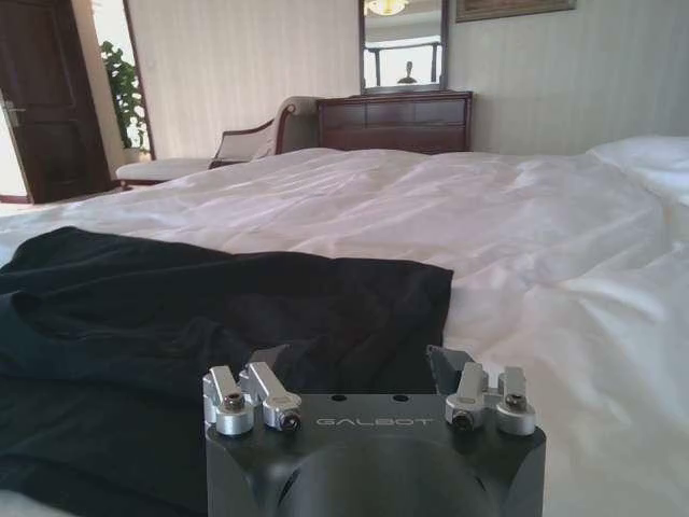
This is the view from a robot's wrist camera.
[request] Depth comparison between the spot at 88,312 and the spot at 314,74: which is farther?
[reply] The spot at 314,74.
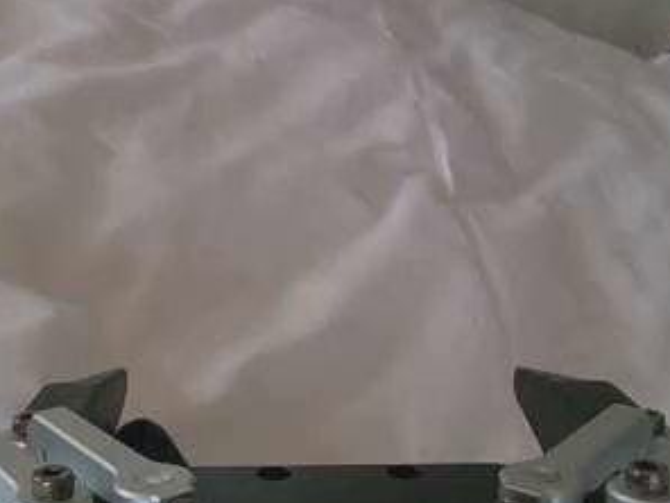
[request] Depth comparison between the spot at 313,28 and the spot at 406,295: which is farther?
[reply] The spot at 313,28.
